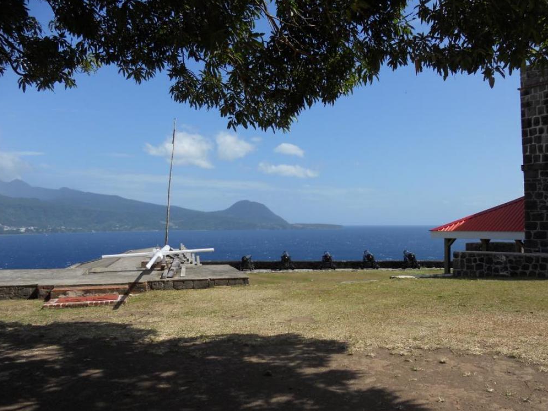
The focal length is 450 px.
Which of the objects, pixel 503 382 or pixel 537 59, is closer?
pixel 503 382

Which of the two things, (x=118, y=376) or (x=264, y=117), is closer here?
(x=118, y=376)

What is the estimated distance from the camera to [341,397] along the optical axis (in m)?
4.88

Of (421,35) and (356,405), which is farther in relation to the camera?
(421,35)

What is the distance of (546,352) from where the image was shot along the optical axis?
6.13 meters

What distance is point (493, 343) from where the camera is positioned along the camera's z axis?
670 centimetres

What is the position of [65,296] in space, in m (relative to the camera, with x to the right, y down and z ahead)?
(-5.77, 2.50, 12.41)

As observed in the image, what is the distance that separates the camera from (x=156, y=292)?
527 inches

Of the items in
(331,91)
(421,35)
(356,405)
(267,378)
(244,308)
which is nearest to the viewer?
(356,405)

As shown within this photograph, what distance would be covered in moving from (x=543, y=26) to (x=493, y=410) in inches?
192

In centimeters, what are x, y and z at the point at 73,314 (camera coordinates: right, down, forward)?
(-445, 242, 996)

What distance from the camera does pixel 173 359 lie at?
6305mm

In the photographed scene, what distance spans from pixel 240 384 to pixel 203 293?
7.88 meters

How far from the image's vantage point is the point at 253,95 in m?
8.62

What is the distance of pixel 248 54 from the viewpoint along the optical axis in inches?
318

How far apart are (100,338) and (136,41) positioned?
5.21 meters

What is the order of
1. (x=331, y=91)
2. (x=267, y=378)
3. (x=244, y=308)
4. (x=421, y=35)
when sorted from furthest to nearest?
(x=244, y=308) > (x=331, y=91) > (x=421, y=35) > (x=267, y=378)

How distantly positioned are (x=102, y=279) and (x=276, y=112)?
8.41 m

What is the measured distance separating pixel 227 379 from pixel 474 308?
6.29 meters

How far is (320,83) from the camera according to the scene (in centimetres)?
829

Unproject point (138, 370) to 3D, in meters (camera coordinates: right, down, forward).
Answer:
(-1.77, 2.16, 5.87)

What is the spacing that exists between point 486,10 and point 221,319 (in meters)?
7.11

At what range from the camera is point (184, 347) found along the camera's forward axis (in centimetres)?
694
